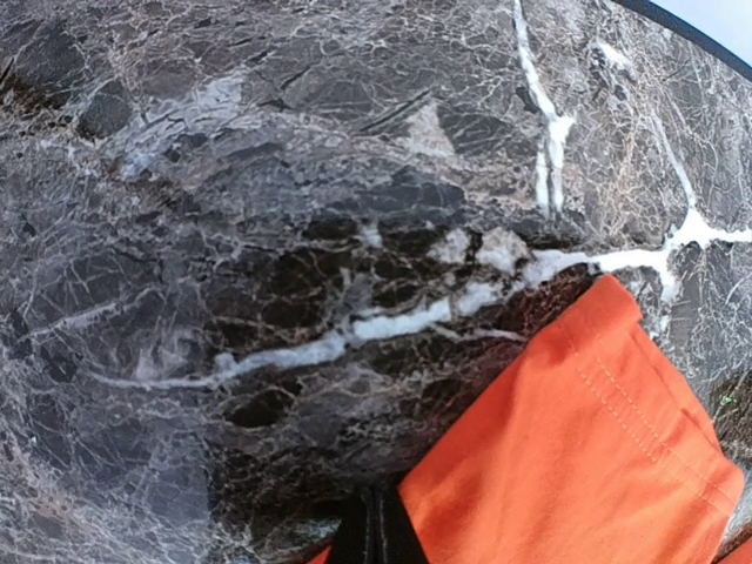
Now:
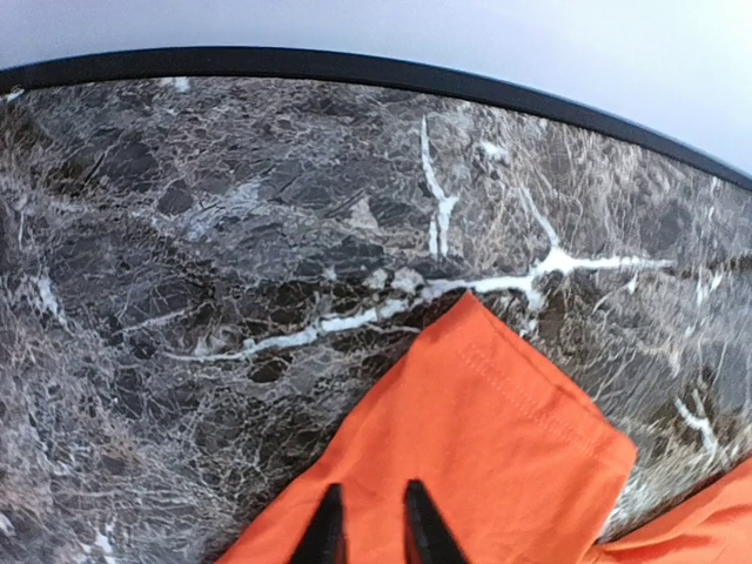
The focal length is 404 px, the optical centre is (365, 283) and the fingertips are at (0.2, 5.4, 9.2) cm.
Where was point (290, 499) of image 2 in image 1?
out of view
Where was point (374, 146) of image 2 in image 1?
[443, 24]
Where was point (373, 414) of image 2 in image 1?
[449, 476]
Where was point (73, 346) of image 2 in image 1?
out of view
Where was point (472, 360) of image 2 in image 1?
[595, 384]
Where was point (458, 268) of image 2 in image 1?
[578, 232]
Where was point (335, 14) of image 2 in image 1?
out of view
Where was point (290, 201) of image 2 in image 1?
[299, 105]
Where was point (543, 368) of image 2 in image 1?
[672, 386]
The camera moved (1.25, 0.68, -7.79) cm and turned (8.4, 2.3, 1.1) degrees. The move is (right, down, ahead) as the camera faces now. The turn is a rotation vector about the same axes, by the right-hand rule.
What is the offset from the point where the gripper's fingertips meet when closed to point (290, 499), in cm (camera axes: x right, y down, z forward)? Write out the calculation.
In image 1: out of view, so can't triangulate
Depth ≈ 14.9 cm
Right of the camera ≈ -3.1 cm
Down from the camera ≈ 9.0 cm
From the fingertips = (right, down, depth) − fingertips = (-3.1, 9.0, 14.9) − (0.2, 5.4, 9.2) = (-3.3, 3.6, 5.7) cm
Is that point where the fingertips would close? no
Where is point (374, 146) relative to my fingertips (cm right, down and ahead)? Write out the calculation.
In image 1: (443, 24)
Lens distortion: too large to triangulate
Depth ≈ 18.4 cm
Right of the camera ≈ 0.4 cm
Down from the camera ≈ -6.5 cm
From the fingertips = (right, down, depth) − fingertips = (0.4, -6.5, 18.4) − (0.2, 5.4, 9.2) = (0.2, -11.9, 9.2) cm
Is that point where the fingertips would close? no
